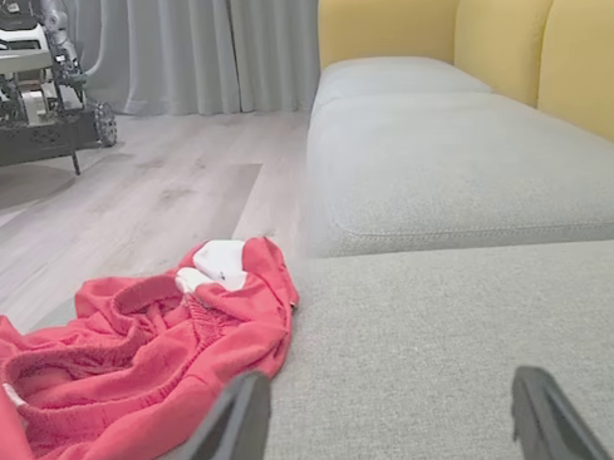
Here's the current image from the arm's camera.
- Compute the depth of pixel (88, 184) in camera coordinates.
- It's about 244.6 cm away.
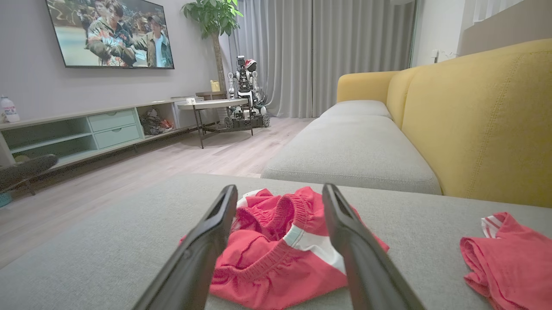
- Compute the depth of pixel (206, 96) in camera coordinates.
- It's about 308.6 cm away.
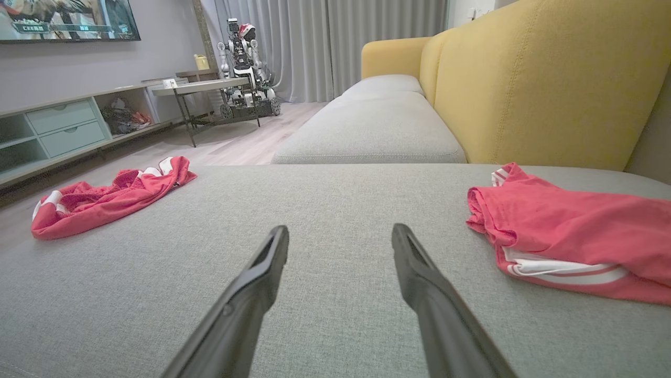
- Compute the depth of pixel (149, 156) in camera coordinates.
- It's about 206.4 cm away.
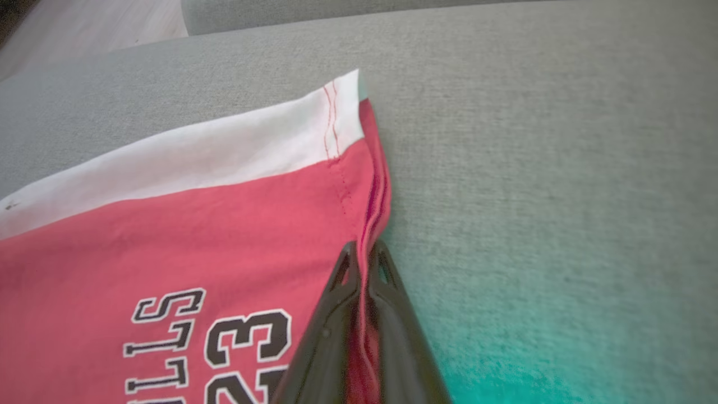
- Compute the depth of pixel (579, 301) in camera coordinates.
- It's about 10.0 cm away.
